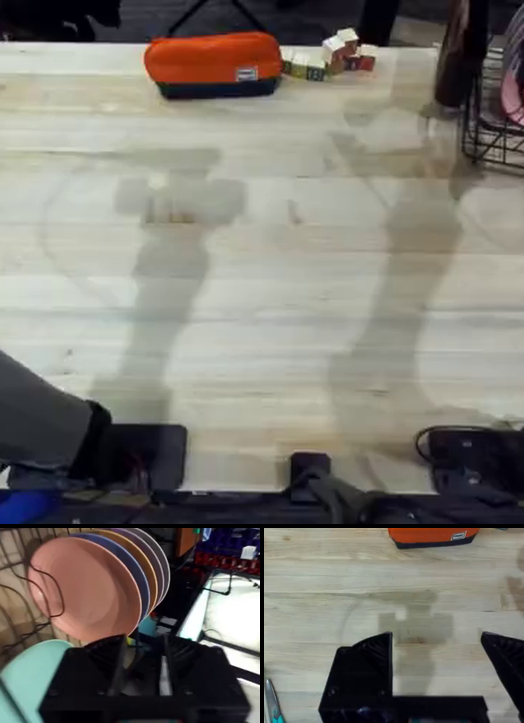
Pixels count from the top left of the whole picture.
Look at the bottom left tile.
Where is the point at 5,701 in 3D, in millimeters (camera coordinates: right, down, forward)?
(-189, 117, 316)

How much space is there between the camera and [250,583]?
89.42 inches

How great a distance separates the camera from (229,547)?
3.572m

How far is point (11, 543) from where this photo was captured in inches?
10.86

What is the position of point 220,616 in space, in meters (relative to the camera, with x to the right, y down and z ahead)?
(1.276, -0.133, 2.707)

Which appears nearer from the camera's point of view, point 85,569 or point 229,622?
point 85,569

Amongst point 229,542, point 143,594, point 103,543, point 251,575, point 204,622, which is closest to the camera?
point 103,543

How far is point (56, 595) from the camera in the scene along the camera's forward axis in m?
0.333

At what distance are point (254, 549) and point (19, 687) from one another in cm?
194.5

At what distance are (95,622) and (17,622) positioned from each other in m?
0.118

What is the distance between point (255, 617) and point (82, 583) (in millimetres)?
2728

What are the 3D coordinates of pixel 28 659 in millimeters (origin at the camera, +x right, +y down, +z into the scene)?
(-165, 56, 333)

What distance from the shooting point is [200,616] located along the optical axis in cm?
234.7

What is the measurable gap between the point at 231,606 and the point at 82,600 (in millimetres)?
2652

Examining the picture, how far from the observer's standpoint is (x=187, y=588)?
2080 mm

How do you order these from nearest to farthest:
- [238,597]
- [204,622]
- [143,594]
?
[143,594]
[238,597]
[204,622]

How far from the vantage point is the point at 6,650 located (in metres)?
0.315

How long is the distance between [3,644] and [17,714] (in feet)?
0.355

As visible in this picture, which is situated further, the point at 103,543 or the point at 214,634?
the point at 214,634

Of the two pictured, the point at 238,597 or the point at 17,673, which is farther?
the point at 238,597

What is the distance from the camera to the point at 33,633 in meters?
0.331

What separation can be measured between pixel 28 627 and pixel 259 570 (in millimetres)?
4189

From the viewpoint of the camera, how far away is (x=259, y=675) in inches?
44.54
